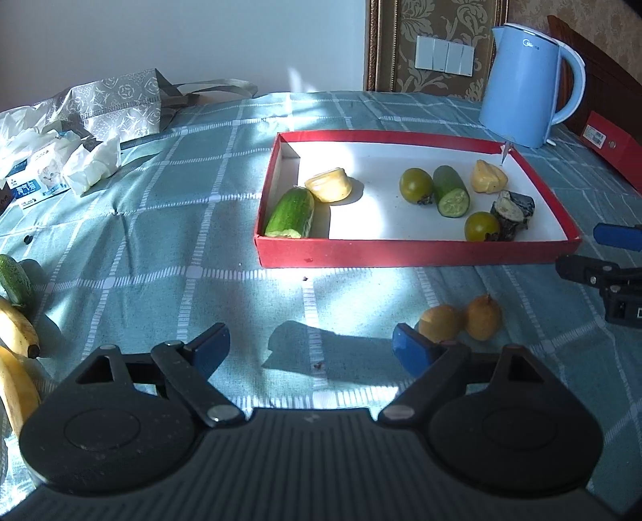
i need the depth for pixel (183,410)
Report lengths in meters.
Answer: 0.059 m
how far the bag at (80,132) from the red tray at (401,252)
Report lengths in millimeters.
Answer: 552 mm
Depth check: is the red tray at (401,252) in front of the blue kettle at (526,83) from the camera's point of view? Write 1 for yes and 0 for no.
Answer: 1
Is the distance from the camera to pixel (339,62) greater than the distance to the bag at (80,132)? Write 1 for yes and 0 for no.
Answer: 1
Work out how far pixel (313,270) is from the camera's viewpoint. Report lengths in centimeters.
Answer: 23.2 cm
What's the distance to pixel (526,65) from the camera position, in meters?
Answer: 0.342 m
